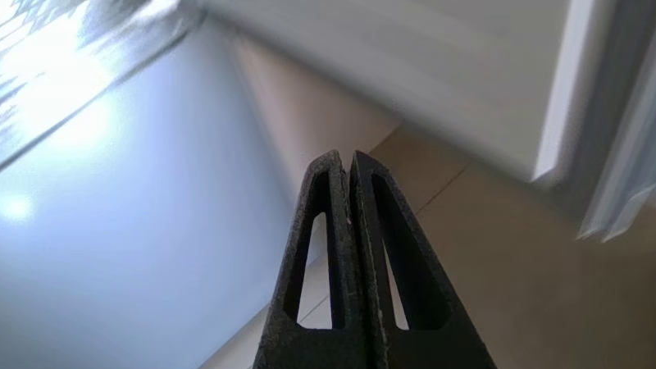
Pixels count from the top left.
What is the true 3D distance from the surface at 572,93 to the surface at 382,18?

The Euclidean distance from the surface at 572,93 to the surface at 382,18 measures 12.1 centimetres.

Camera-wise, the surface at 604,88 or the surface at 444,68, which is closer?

Depth-wise, of the surface at 604,88 and the surface at 444,68, the nearer is the surface at 604,88.

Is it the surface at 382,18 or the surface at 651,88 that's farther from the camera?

Looking at the surface at 382,18 and the surface at 651,88, the one further back is the surface at 382,18.

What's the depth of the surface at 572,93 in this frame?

The surface at 572,93 has a depth from the camera of 28.7 centimetres.

